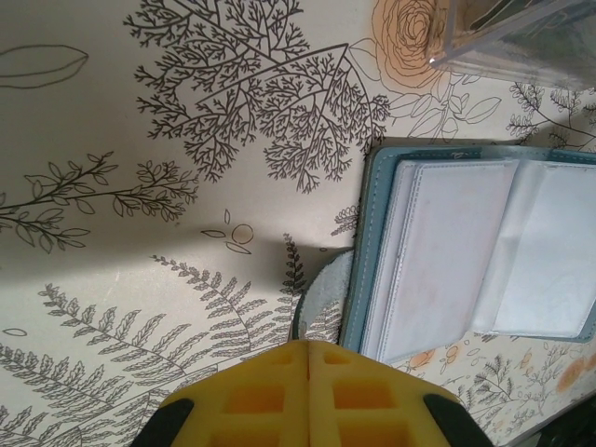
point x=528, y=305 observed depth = 18.7 centimetres.
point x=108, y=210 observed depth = 9.8 centimetres.
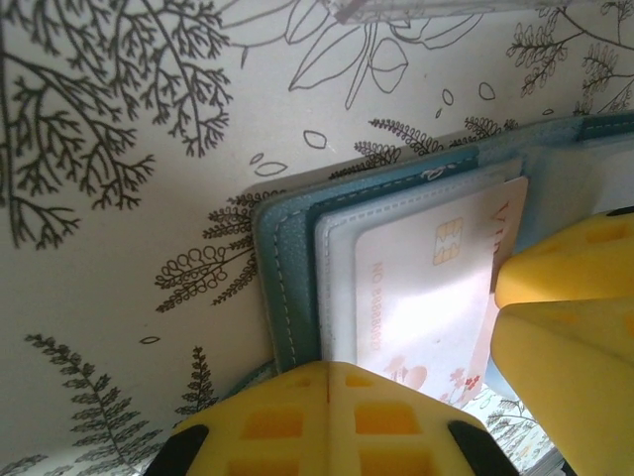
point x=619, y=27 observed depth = 10.9 centimetres.
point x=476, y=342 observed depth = 12.2 centimetres.
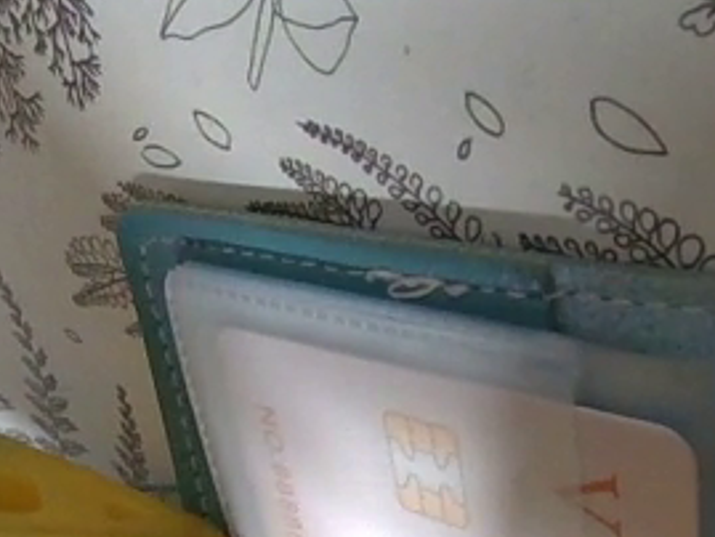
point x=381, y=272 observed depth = 9.7 centimetres.
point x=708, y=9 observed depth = 7.2 centimetres.
